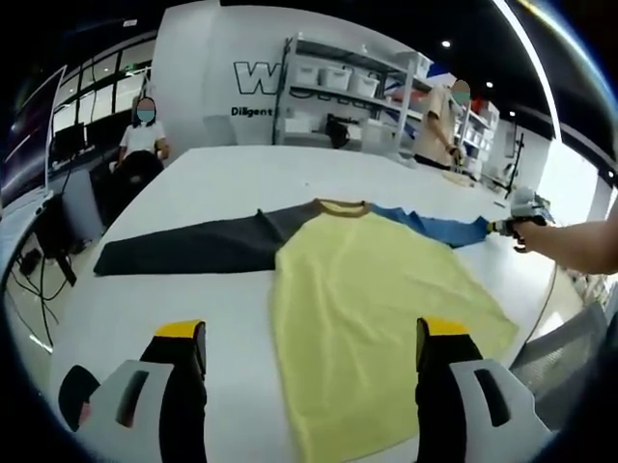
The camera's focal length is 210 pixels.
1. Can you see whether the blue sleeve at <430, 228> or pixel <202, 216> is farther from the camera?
the blue sleeve at <430, 228>
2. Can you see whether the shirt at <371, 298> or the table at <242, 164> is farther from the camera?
the table
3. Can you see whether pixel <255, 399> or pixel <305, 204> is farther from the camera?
pixel <305, 204>
